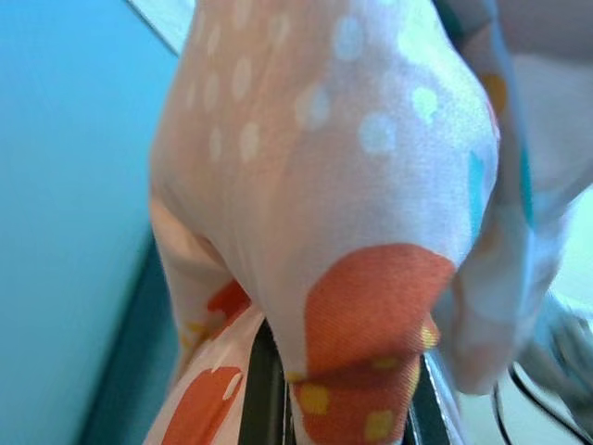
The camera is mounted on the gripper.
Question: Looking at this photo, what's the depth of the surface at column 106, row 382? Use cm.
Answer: 62.2 cm

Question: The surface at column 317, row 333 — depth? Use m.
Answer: 0.061 m

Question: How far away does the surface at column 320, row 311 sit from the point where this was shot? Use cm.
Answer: 6.1 cm

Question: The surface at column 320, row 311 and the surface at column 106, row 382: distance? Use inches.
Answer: 27.4 in

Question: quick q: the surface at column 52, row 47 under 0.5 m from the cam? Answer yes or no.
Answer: yes

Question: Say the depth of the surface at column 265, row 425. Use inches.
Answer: 2.6 in

